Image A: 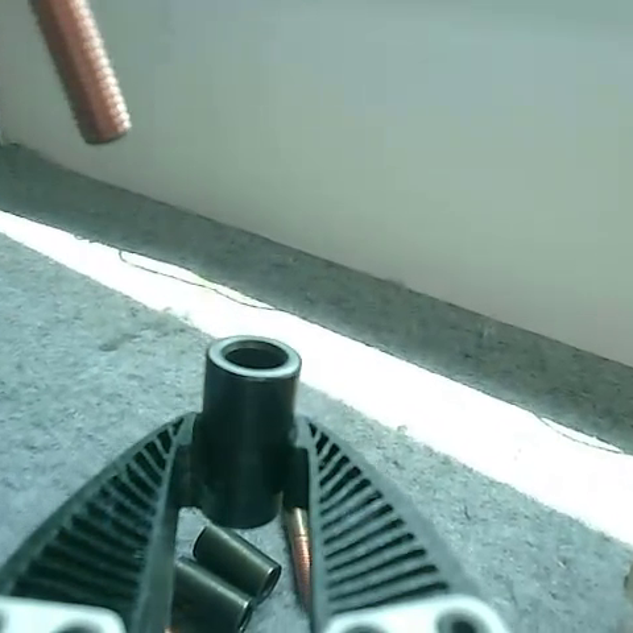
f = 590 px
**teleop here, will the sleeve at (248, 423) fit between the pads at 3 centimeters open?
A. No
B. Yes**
B

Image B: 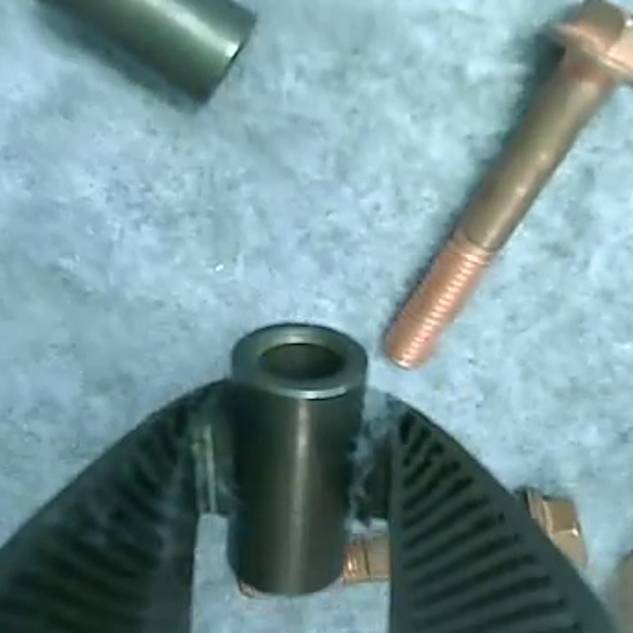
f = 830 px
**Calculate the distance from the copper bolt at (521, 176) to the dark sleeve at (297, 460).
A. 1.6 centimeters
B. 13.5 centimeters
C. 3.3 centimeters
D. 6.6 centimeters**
D

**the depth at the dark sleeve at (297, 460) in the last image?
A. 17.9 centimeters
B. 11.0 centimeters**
B

